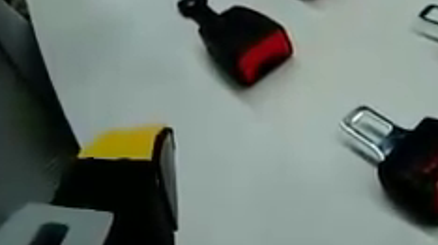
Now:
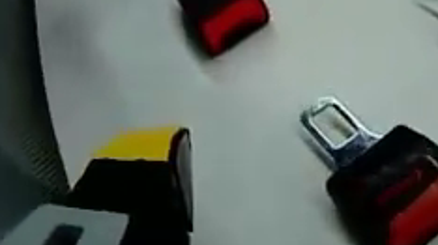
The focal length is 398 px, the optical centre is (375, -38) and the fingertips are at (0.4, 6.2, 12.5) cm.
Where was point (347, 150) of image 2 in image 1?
[386, 143]
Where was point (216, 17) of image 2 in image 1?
[248, 53]
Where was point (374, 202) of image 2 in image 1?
[419, 175]
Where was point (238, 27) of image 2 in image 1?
[268, 60]
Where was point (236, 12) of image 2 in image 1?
[266, 47]
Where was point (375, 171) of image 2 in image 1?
[417, 150]
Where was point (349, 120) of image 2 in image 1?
[384, 119]
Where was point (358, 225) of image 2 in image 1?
[406, 199]
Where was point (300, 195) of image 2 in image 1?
[350, 186]
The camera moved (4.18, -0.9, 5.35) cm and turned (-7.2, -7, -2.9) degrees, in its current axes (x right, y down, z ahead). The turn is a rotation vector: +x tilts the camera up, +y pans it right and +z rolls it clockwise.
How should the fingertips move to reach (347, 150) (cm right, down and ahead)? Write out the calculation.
Match in image 1: (386, 143)
Lens distortion: large, but it has little effect on this depth
Corrected for the turn = (386, 143) rotated by (7.2, 7, 2.9) degrees = (426, 88)
Shift in x = 426 − 347 = 79 px
Pixels from centre = 426 − 375 = 51 px
Depth = (focal length × move right − pixels from centre × move ahead) / shift = (398 × 4.18 − 51 × 5.35) / 79 = (1663.64 − 272.85) / 79 = 1390.79 / 79 = 17.6 cm
Right of the camera ≈ -1.4 cm
Down from the camera ≈ 9.1 cm
From the fingertips = (right, down, depth) − fingertips = (-1.4, 9.1, 17.6) − (0.4, 6.2, 12.5) = (-1.8, 2.9, 5.1) cm
Between the fingers? no
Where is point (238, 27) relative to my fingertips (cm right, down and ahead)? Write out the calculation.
Match in image 1: (268, 60)
Lens distortion: small
Corrected for the turn = (268, 60) rotated by (7.2, 7, 2.9) degrees = (317, 2)
Shift in x = 317 − 238 = 79 px
Pixels from centre = 317 − 375 = -58 px
Depth = (focal length × move right − pixels from centre × move ahead) / shift = (398 × 4.18 − (-58) × 5.35) / 79 = (1663.64 − (-310.3)) / 79 = 1973.94 / 79 = 25.0 cm
Right of the camera ≈ -9.0 cm
Down from the camera ≈ 4.2 cm
From the fingertips = (right, down, depth) − fingertips = (-9.0, 4.2, 25.0) − (0.4, 6.2, 12.5) = (-9.4, -2.0, 12.5) cm
Between the fingers? no
